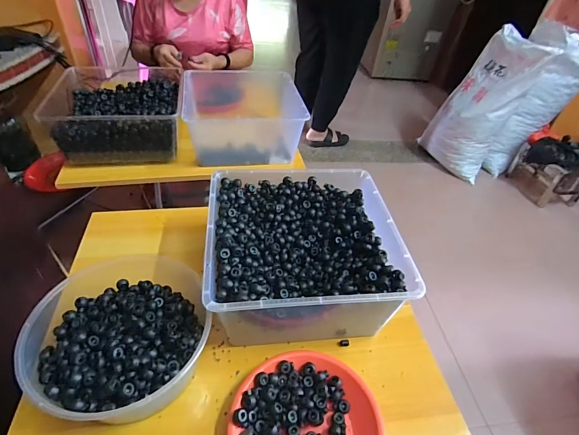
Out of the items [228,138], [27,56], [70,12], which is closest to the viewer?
[228,138]

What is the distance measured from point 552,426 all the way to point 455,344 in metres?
0.284

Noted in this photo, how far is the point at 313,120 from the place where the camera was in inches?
69.03

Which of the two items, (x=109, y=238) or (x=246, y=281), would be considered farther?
(x=109, y=238)

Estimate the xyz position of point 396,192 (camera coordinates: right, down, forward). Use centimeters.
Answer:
(53.6, -12.4, 173.5)

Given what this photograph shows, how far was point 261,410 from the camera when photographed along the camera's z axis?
0.463 m

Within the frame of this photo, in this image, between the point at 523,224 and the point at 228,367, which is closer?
the point at 228,367

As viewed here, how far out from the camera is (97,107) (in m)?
0.893

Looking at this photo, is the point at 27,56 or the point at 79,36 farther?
the point at 79,36

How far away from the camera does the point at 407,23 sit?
2.101 meters

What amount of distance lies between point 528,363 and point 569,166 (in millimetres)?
874

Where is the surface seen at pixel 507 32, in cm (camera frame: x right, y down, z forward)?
(89.3, -75.9, 142.4)

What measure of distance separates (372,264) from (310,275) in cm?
9.9

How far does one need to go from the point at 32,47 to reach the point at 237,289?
113.6 centimetres

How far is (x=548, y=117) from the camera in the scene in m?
1.459

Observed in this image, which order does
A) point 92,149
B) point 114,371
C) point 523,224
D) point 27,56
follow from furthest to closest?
point 523,224 → point 27,56 → point 92,149 → point 114,371

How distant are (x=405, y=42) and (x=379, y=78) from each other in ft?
0.902

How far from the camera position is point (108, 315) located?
1.632 feet

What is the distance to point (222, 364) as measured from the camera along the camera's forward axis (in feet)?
1.711

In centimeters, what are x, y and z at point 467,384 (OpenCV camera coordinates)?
(51.5, 48.2, 100.3)

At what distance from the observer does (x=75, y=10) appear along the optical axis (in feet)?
4.144

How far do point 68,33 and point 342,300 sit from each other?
1.388 meters

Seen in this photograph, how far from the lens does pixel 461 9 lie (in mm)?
2037
